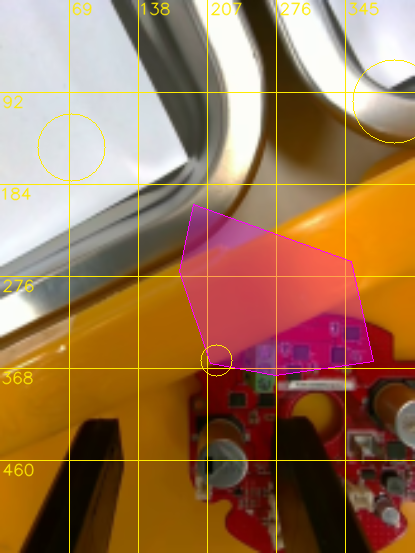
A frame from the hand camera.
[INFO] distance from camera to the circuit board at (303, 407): 12.4 cm
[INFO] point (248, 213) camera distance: 11.7 cm
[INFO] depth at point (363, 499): 11.5 cm
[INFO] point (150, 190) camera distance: 11.3 cm
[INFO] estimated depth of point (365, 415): 12.1 cm
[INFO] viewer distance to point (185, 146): 10.9 cm
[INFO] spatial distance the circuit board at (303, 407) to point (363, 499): 3.5 cm
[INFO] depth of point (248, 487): 12.2 cm
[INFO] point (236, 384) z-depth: 12.1 cm
